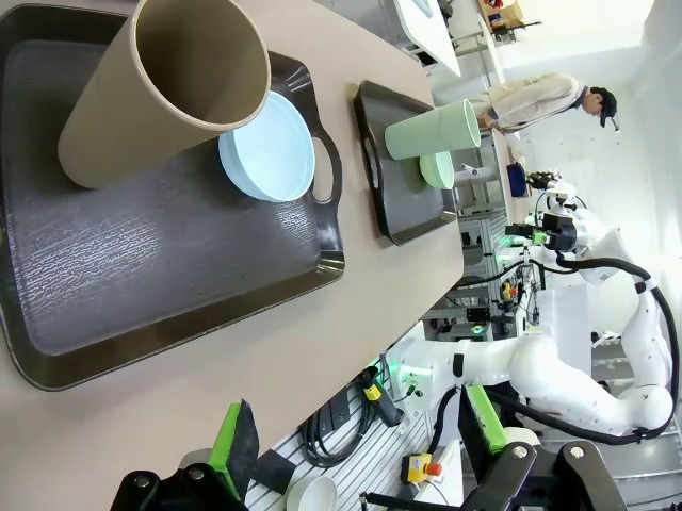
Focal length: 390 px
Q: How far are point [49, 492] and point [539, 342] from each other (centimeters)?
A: 89.1 centimeters.
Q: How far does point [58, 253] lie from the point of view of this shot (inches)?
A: 9.0 inches.
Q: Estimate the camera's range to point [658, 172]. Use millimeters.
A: 3647 millimeters.
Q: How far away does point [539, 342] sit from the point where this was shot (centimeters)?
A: 78.0 centimeters.
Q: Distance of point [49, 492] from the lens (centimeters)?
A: 19.0 centimeters.
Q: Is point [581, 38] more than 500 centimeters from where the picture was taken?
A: No.
